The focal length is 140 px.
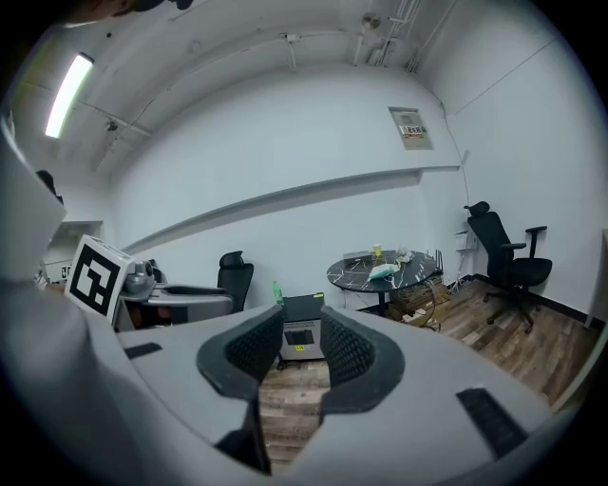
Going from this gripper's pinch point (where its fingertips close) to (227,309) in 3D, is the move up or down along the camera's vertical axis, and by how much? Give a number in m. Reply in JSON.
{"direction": "down", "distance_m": 0.036}

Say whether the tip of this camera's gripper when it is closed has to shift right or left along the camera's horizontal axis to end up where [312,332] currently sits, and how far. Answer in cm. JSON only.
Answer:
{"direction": "right", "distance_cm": 6.6}

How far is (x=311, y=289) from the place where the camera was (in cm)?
144.3

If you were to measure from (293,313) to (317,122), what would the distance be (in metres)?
1.698

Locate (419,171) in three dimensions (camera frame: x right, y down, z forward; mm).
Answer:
(1265, -744, 1234)

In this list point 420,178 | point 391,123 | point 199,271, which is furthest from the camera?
point 199,271

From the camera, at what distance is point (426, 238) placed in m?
1.353

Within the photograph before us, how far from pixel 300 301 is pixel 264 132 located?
5.308 feet

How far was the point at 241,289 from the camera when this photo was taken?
1132mm

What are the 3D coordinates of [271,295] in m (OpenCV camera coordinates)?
(-0.352, 0.611, 1.468)

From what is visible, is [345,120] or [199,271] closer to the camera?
[345,120]

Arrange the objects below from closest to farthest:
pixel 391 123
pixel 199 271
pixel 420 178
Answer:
pixel 391 123 → pixel 420 178 → pixel 199 271

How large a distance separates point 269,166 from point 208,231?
0.975 metres

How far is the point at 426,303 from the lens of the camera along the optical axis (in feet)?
3.594

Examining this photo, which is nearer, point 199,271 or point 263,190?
point 263,190

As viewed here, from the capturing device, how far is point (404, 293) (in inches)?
47.35

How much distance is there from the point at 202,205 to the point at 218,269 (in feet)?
2.343

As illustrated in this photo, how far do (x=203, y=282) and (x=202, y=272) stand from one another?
0.397ft

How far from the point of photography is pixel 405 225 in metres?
1.358

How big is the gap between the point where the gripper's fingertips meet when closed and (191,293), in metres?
0.173

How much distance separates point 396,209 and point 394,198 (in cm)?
11.2

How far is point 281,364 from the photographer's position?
957 mm

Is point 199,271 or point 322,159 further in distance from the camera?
point 199,271

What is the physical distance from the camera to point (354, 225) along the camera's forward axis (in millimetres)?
1376

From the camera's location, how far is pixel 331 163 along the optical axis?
118.7 cm

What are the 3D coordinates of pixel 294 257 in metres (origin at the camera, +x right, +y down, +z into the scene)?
(-0.098, 0.186, 1.423)

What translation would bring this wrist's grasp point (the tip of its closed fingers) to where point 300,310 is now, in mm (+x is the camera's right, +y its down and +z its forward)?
(-17, 495, 919)
